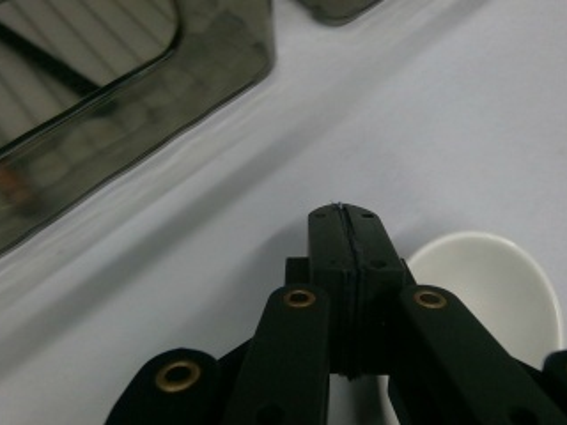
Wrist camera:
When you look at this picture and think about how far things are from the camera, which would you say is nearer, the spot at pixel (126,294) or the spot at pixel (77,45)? the spot at pixel (126,294)
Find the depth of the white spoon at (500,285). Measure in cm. about 9.3 cm
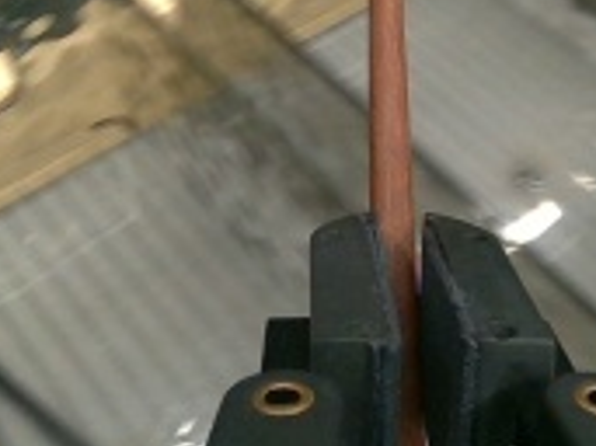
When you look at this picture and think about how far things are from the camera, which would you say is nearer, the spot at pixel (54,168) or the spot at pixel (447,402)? the spot at pixel (447,402)
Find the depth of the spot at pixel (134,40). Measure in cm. about 26.5 cm
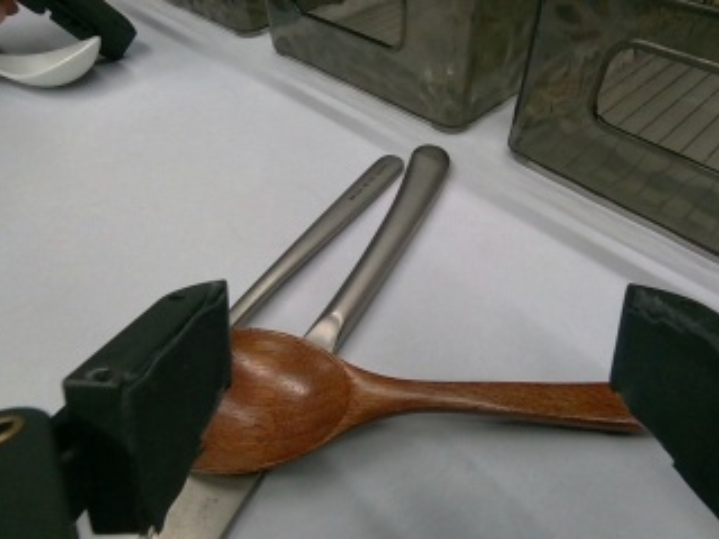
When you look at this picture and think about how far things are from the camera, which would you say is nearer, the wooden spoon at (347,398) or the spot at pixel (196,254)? the wooden spoon at (347,398)
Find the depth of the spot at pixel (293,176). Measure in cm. about 22.0 cm
